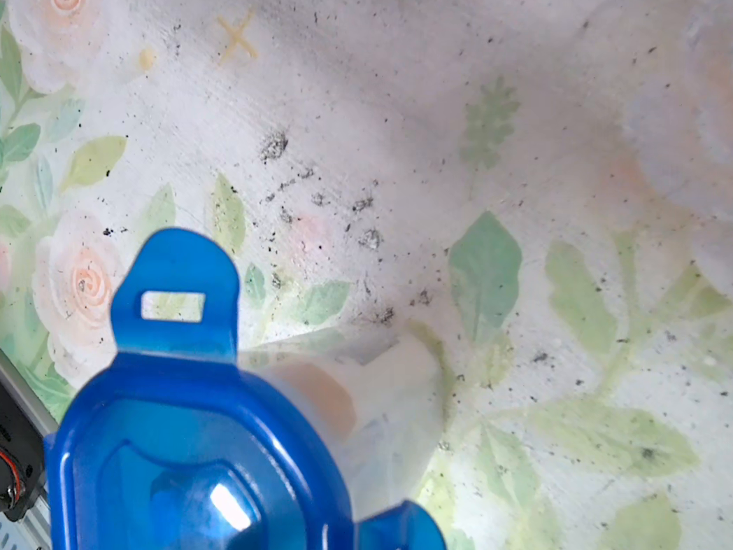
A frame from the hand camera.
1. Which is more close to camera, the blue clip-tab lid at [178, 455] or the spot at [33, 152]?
blue clip-tab lid at [178, 455]
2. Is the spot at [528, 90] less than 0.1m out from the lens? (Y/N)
N
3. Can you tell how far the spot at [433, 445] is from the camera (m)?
0.222
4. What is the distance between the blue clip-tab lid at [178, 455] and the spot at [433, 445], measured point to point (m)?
0.144
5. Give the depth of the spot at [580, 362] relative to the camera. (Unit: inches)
8.3
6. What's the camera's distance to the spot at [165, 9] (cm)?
27.1
